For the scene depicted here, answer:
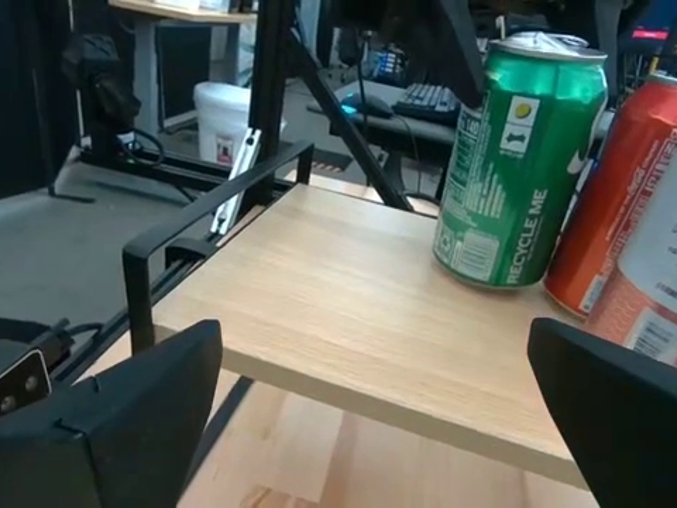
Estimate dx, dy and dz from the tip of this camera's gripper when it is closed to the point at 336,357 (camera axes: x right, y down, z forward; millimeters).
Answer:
(-11, 25, 83)

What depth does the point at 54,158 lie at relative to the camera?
2.189m

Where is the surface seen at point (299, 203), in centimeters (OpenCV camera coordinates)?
(-2.7, -3.5, 32.0)

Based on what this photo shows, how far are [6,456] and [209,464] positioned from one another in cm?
27.8

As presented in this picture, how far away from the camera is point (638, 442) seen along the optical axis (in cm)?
7.3

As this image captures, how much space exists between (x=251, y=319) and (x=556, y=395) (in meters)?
0.138

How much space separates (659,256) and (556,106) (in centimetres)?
8.0

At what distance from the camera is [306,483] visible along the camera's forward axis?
295mm

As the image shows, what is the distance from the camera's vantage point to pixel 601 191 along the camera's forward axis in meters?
0.225

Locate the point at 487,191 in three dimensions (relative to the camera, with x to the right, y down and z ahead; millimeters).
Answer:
(72, -30, 222)

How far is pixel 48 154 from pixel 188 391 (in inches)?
98.75

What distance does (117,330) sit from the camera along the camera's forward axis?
0.386 metres

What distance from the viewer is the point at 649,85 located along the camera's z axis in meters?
0.208

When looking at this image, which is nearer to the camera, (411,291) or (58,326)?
(411,291)

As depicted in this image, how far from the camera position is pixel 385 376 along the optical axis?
0.188 meters

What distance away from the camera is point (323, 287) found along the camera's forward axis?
0.236 m

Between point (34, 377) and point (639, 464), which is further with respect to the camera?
point (34, 377)

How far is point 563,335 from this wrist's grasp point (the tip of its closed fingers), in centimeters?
3.9

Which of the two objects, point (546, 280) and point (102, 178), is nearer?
point (546, 280)

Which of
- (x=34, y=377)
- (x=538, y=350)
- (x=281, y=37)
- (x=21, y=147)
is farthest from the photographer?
(x=21, y=147)

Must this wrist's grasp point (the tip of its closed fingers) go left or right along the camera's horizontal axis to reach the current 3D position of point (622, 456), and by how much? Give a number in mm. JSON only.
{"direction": "right", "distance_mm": 38}

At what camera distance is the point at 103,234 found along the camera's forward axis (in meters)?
2.008

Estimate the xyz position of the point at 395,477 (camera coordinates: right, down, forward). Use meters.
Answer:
(0.039, 0.153, 0.309)

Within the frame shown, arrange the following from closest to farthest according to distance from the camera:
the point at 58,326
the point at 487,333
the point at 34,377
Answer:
the point at 487,333
the point at 34,377
the point at 58,326

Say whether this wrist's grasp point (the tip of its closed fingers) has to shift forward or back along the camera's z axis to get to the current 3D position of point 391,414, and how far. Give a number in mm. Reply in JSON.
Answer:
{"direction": "forward", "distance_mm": 68}

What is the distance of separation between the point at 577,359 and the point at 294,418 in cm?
28.2

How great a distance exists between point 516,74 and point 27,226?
2.263 meters
